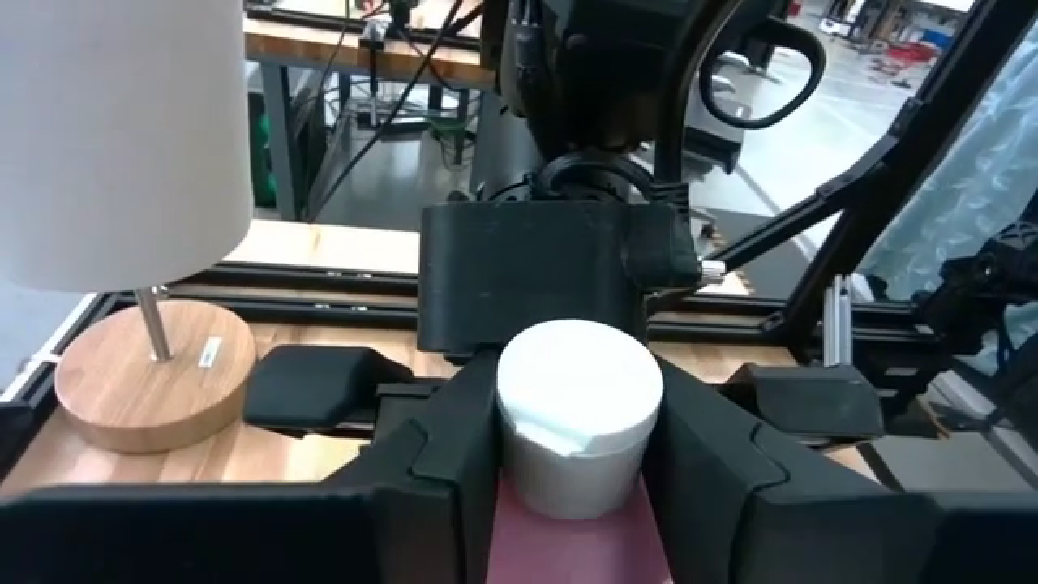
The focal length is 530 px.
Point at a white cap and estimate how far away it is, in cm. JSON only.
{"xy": [578, 404], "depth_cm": 8.2}
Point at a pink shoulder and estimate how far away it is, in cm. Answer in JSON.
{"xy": [576, 544], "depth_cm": 9.0}
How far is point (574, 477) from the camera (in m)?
0.08
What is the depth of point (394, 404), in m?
0.16
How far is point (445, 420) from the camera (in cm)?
7.5
